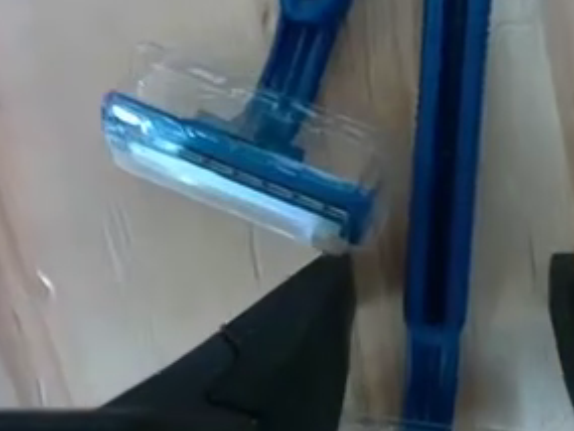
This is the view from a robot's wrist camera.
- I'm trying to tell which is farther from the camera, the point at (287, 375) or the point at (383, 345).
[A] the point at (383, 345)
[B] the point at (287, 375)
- [A]
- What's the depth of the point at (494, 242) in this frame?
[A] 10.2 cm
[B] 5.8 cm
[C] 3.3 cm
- [A]
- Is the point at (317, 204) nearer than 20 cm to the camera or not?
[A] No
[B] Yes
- [B]
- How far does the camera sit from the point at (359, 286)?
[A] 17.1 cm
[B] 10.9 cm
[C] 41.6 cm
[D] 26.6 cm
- [B]
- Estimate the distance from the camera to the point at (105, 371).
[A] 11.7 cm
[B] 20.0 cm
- [A]
